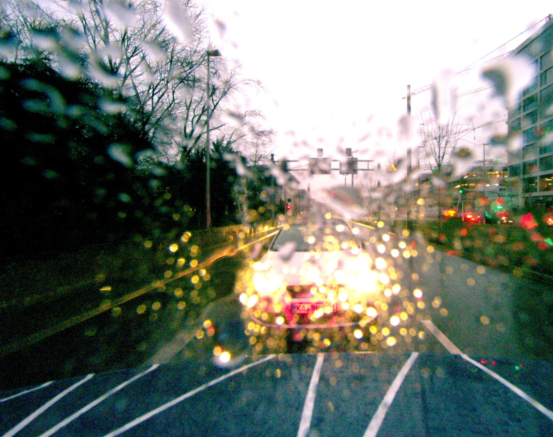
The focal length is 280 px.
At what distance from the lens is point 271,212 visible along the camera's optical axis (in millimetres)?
33442

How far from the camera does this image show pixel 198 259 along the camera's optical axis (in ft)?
33.6

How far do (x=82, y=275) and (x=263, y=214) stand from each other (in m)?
29.1

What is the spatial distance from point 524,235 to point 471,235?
112 inches

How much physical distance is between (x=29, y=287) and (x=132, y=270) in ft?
7.73

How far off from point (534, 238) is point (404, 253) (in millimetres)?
7886

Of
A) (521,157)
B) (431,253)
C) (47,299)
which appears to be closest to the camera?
(47,299)

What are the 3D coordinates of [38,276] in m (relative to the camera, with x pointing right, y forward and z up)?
(-3.75, 5.21, -0.92)

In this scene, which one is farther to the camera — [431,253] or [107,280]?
[431,253]

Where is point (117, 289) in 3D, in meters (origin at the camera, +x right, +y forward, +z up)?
(-3.37, 6.75, -1.54)

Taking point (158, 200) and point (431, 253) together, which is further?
point (158, 200)

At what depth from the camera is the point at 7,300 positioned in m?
4.79

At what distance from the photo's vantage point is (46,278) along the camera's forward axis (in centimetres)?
534

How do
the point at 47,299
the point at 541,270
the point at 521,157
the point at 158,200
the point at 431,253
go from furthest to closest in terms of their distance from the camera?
the point at 521,157
the point at 158,200
the point at 431,253
the point at 541,270
the point at 47,299

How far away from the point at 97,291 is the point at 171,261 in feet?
8.92

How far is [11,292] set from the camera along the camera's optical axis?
4.84 m

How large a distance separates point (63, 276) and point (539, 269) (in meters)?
10.0

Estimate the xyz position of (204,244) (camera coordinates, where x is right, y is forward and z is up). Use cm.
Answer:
(-264, 1137, -98)

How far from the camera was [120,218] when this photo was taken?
8895 millimetres

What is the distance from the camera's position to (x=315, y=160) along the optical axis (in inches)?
1117

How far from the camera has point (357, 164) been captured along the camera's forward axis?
2786 centimetres

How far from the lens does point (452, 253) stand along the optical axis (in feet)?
28.1

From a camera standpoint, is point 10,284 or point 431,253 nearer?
point 10,284
